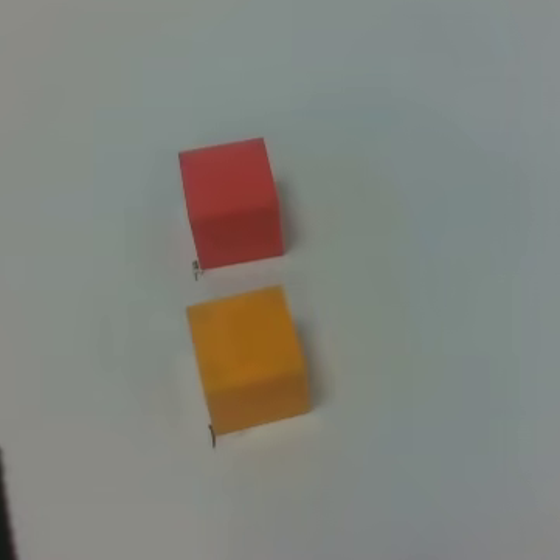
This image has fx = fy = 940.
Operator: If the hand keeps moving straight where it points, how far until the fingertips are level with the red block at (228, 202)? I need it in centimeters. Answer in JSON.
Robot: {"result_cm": 29.1}
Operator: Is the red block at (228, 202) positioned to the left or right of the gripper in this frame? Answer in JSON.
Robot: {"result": "left"}
